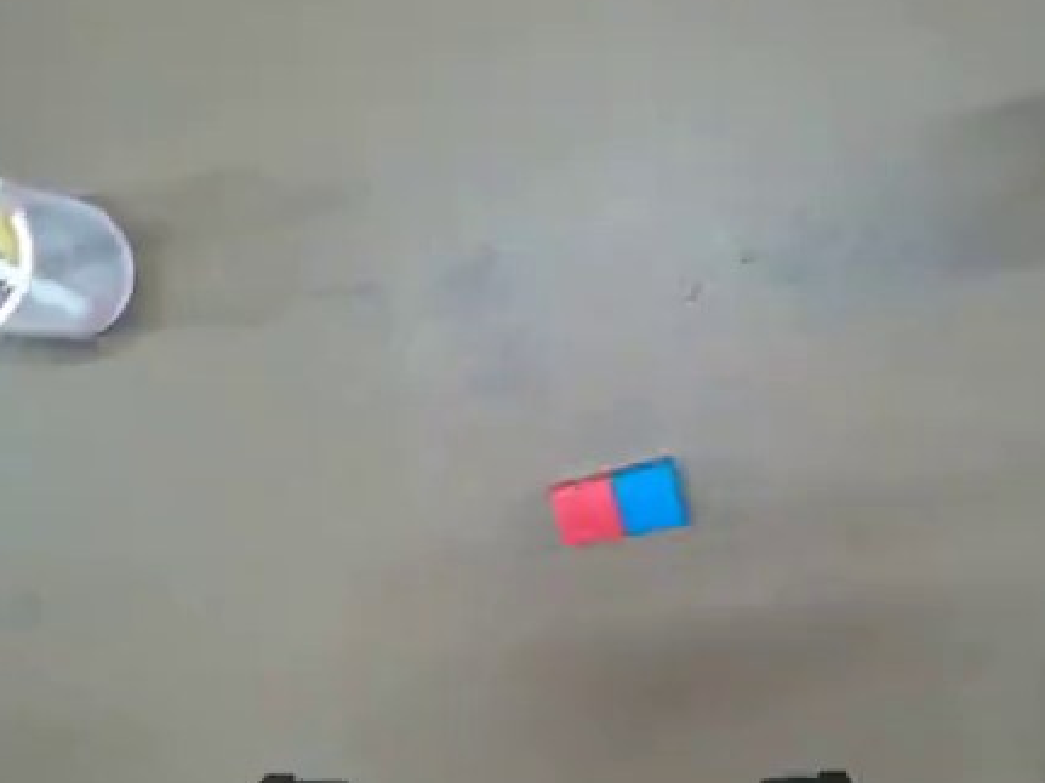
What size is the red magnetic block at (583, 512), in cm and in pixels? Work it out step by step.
True span ≈ 3.4 cm
Endpoints: (556, 518), (616, 506)
Span in pixels = √((616 - 556)² + (518 - 506)²) = 61 px
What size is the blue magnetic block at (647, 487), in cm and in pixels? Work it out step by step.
True span ≈ 3.8 cm
Endpoints: (641, 464), (658, 530)
Span in pixels = √((658 - 641)² + (530 - 464)²) = 68 px
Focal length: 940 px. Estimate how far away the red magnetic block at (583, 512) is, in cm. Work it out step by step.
Distance from the camera = focal length × true span / span in pixels = 940 × 3.4 / 61 = 52.4 cm
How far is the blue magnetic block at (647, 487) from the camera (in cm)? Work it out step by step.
Distance from the camera = focal length × true span / span in pixels = 940 × 3.8 / 68 = 52.5 cm
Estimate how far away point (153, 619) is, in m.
0.585
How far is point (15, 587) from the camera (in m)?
0.587
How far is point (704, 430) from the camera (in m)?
0.549
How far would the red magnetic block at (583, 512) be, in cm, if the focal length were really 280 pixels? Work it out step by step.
Distance from the camera = focal length × true span / span in pixels = 280 × 3.4 / 61 = 15.6 cm
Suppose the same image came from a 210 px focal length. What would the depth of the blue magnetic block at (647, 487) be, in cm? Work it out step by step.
Distance from the camera = focal length × true span / span in pixels = 210 × 3.8 / 68 = 11.7 cm
